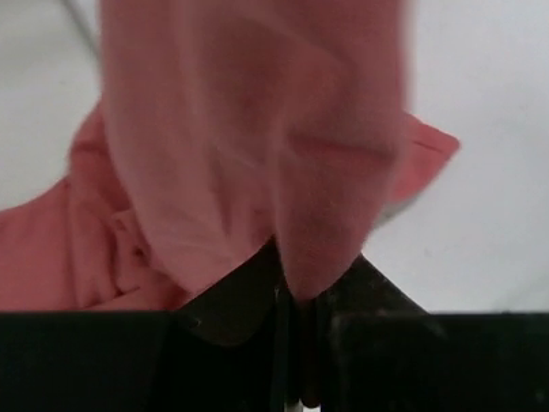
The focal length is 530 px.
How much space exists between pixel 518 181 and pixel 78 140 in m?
0.37

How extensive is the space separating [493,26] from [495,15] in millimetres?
14

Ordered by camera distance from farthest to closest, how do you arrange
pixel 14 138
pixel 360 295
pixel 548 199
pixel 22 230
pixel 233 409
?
pixel 548 199, pixel 14 138, pixel 22 230, pixel 360 295, pixel 233 409

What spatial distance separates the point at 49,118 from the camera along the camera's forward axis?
0.39m

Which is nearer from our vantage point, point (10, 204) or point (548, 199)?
point (10, 204)

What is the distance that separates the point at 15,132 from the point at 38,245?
90 millimetres

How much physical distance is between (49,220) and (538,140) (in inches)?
16.59

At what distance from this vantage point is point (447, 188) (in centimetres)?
44.9

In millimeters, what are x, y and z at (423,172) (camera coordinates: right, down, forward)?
(124, -28, 432)

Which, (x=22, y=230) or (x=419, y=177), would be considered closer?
(x=22, y=230)

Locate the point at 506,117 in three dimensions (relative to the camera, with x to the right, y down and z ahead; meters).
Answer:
(0.220, -0.083, 0.480)

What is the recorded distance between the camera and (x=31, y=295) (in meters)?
0.34

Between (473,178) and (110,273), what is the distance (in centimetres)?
30.6

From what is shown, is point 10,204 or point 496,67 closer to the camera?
point 10,204

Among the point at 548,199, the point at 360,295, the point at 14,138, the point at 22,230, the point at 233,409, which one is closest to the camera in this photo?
the point at 233,409

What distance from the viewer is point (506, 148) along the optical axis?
1.550 ft

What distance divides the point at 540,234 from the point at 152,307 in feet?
1.11

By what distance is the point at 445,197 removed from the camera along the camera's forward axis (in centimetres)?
44.7

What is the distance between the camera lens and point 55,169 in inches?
15.00

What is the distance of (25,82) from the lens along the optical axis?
1.274ft

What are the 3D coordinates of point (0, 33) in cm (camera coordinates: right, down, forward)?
(-19.5, -12.4, 39.2)

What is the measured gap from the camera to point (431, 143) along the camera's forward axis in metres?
0.43

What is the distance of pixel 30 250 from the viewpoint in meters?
0.34
